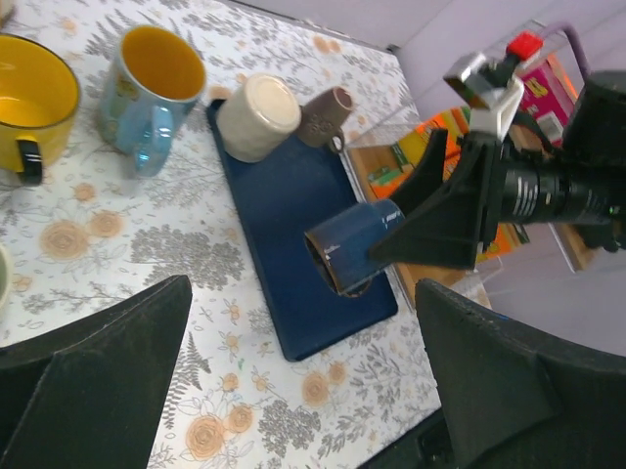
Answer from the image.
Input: What's the spatial distance between the cream mug @ (257, 117) and the small brown mug @ (326, 115)?
Output: 14.4 centimetres.
Input: Is the cream mug @ (257, 117) nearer to the camera than the small brown mug @ (326, 115), or the other way round?
Output: The cream mug.
Input: Let me know the depth of the spot at (176, 295).
Output: 13.4 centimetres.
Input: Could you estimate how far the spot at (77, 187) is from the camera?
Output: 38.7 centimetres.
Input: Work out how far the spot at (307, 355) is from the camera's viewpoint.
Output: 47.7 centimetres.
